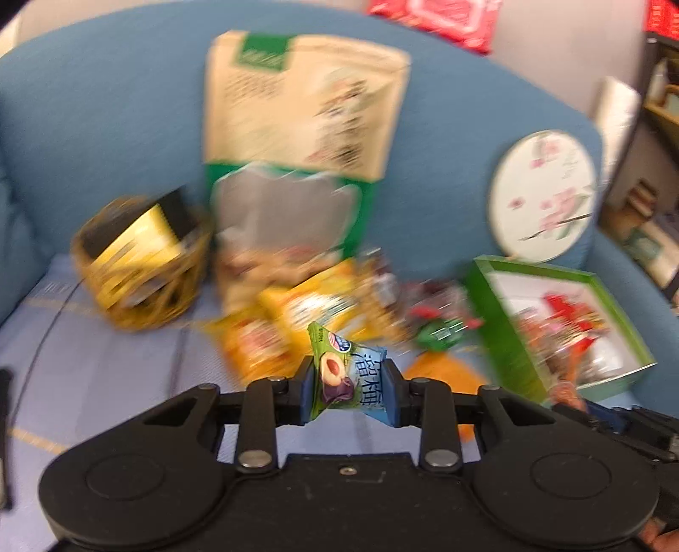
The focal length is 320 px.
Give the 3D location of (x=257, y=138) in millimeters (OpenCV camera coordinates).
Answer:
(-82, -138, 253)

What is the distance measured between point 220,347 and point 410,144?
0.987ft

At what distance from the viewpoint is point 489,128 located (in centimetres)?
34.6

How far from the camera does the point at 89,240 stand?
8.63 inches

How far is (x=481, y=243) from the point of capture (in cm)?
41.5

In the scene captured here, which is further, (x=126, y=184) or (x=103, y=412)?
(x=126, y=184)

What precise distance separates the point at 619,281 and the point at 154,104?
0.724 m

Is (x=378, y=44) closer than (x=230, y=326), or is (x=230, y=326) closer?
(x=230, y=326)

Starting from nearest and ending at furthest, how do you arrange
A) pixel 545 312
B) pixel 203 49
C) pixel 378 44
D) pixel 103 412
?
pixel 103 412
pixel 203 49
pixel 378 44
pixel 545 312

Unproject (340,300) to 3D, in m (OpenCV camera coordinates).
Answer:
(-0.008, 0.008, 0.292)

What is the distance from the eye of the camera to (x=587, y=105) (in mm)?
404

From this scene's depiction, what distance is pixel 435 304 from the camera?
35.7 cm

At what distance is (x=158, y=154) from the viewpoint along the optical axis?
0.283 meters

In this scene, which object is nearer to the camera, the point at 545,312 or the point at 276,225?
the point at 276,225

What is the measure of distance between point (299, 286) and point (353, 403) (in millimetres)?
177

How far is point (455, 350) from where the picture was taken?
1.147ft

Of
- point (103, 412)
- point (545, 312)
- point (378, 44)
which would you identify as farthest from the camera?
point (545, 312)

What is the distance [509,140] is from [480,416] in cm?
40.3

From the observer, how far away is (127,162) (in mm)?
276

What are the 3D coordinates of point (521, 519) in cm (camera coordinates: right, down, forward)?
(3.1, 4.1, 3.9)

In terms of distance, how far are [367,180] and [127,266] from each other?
24.1 centimetres

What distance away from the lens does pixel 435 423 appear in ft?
0.245

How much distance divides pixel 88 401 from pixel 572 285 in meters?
0.684
